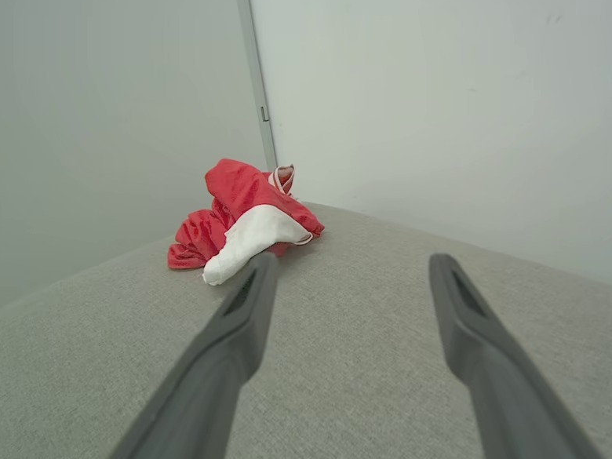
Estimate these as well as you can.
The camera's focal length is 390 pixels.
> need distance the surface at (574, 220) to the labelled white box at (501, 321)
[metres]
Not visible
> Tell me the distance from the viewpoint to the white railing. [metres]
White railing not visible
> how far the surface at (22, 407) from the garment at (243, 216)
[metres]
0.245
